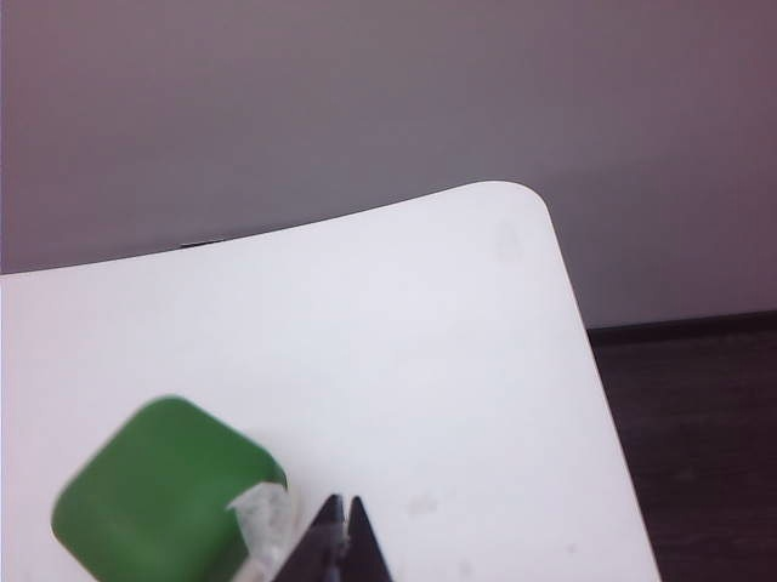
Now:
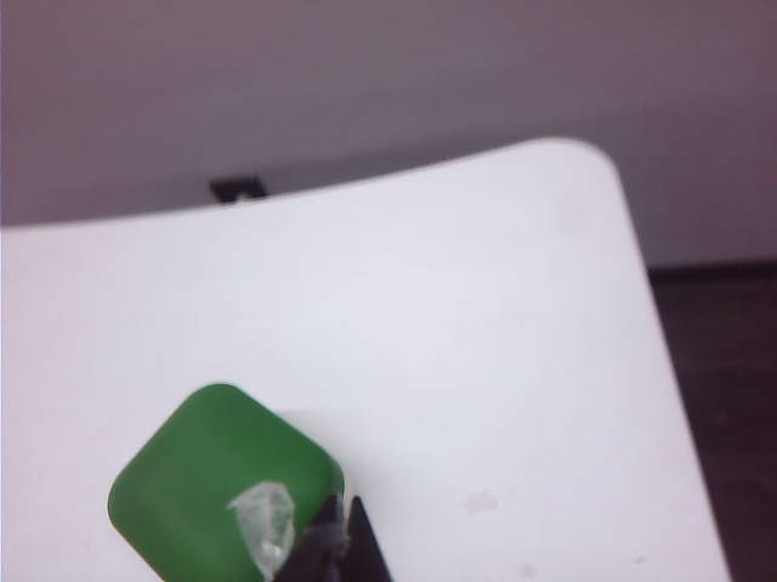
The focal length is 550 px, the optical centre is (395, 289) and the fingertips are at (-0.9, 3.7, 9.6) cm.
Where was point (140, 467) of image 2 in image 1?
[87, 477]
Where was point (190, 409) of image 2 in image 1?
[139, 420]
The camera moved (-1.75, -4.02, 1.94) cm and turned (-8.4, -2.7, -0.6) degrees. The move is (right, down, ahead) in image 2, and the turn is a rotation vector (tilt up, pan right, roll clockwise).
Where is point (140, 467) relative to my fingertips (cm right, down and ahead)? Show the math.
Match in image 1: (87, 477)
Lens distortion: small
Without the rotation = (87, 477) rotated by (8.4, 2.7, 0.6) degrees = (129, 384)
Shift in y = 384 − 467 = -83 px
Pixels from centre = 384 − 289 = 95 px
Depth = (focal length × move down − pixels from centre × move ahead) ÷ shift = (550 × (-4.02) − 95 × 1.94) ÷ (-83) = (-2211 − 184.3) ÷ (-83) = -2395.3 ÷ (-83) = 28.9 cm
Right of the camera ≈ -13.2 cm
Down from the camera ≈ 9.3 cm
From the fingertips = (right, down, depth) − fingertips = (-13.2, 9.3, 28.9) − (-0.9, 3.7, 9.6) = (-12.3, 5.6, 19.3) cm
Would closing now pinch that exact spot? no
